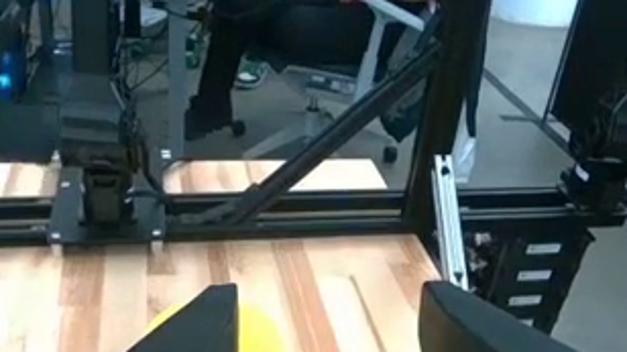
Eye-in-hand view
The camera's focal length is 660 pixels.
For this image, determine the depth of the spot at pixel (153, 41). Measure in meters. 2.4
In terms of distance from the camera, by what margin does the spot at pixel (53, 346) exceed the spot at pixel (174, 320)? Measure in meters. 0.5
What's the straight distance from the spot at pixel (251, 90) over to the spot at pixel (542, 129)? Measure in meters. 1.4
